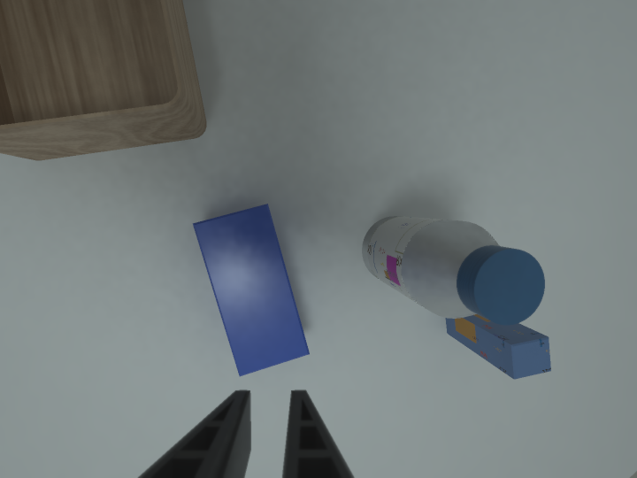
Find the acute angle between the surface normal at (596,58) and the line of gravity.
0 deg
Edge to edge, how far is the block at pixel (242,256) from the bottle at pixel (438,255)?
5.5 centimeters
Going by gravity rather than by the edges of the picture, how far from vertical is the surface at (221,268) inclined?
90 deg
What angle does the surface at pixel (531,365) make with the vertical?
90 deg
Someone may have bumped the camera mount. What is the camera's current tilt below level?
80 deg
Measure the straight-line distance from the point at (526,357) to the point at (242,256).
16.8 centimeters
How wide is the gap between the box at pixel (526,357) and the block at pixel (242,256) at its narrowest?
10.7 centimeters
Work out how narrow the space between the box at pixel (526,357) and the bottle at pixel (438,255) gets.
3.5 centimeters
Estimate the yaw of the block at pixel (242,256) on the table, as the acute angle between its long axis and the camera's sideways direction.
75 deg
